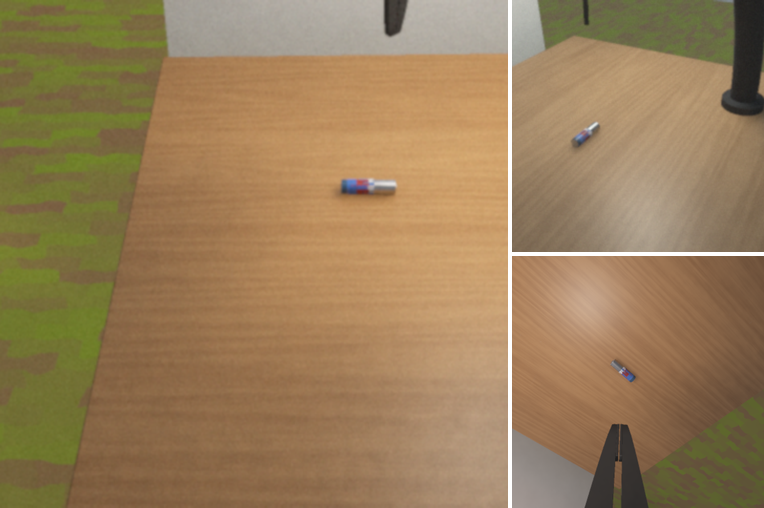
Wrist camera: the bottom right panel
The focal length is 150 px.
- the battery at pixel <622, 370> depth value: 344 mm
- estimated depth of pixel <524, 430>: 425 mm
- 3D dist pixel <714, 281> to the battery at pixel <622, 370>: 243 mm
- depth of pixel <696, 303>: 312 mm
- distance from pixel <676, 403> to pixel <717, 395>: 99 mm
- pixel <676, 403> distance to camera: 411 mm
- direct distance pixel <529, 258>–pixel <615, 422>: 409 mm
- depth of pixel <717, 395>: 407 mm
